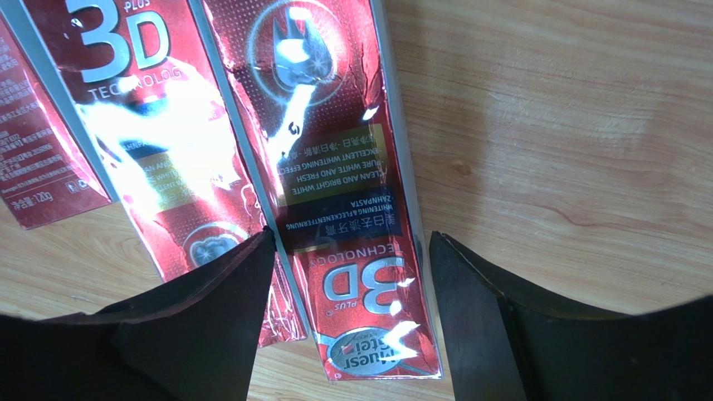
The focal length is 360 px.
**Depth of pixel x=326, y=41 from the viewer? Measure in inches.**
That's 4.5 in.

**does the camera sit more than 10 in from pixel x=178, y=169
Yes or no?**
no

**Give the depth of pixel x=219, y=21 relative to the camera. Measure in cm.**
About 11.9 cm.

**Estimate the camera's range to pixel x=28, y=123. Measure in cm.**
14.5 cm.

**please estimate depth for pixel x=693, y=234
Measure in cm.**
16.1 cm, roughly.

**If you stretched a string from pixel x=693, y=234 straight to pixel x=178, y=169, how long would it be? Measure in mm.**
They're about 226 mm apart.

